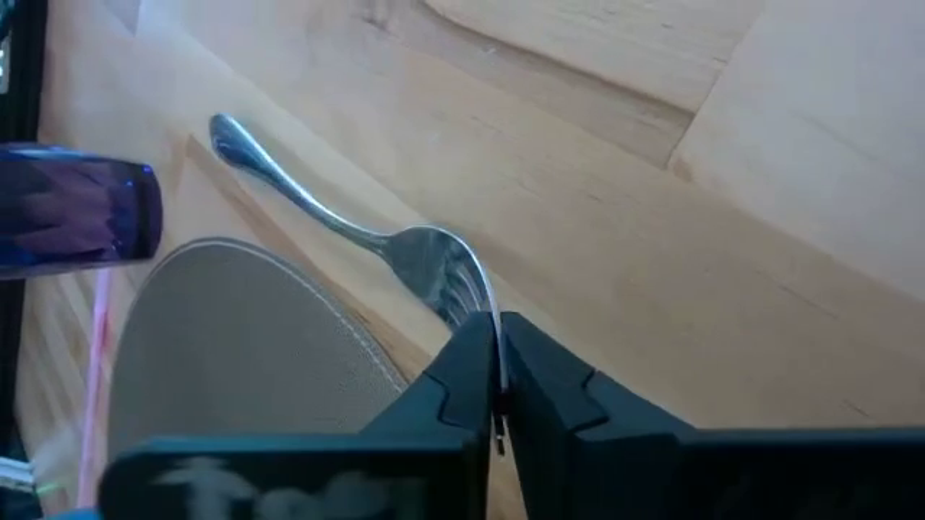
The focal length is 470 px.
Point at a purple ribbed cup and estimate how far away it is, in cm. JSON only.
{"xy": [81, 211], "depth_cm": 23.9}
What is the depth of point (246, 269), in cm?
21.2
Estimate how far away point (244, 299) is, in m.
0.214
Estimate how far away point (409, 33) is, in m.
0.148
